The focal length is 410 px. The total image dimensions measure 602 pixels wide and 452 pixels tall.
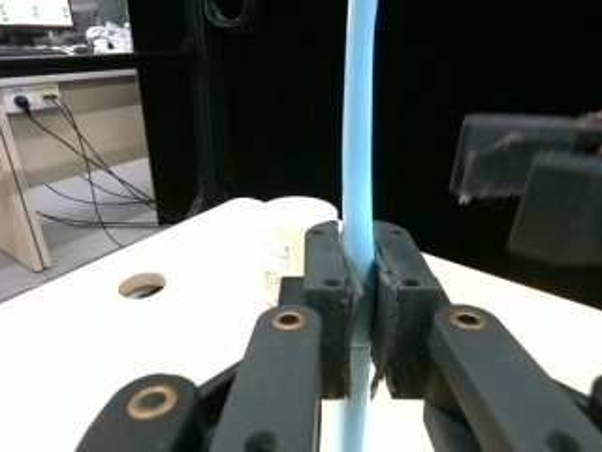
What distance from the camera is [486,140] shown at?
110 millimetres

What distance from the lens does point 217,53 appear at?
1.300m

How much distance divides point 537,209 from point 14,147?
165.1 centimetres

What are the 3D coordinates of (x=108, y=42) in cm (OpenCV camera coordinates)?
(-78.3, -74.8, 169.6)

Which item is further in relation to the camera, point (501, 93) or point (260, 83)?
point (260, 83)

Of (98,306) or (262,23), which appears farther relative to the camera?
(262,23)

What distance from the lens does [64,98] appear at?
4.747ft

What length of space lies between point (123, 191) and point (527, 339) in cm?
185.1

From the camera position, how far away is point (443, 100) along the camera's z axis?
3.023 ft

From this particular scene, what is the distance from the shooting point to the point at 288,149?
4.239 feet

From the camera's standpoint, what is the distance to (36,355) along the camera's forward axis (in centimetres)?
35.4

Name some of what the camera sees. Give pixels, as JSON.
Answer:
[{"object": "handle", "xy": [360, 113]}]

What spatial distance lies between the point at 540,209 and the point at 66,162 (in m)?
1.709

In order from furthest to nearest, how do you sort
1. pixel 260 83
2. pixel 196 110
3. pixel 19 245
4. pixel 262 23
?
pixel 19 245
pixel 196 110
pixel 260 83
pixel 262 23

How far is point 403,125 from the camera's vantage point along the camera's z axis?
998 millimetres

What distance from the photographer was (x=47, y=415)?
11.86 inches

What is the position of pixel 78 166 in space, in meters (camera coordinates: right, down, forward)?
(-0.830, -0.222, 1.563)

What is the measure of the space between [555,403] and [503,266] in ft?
3.372
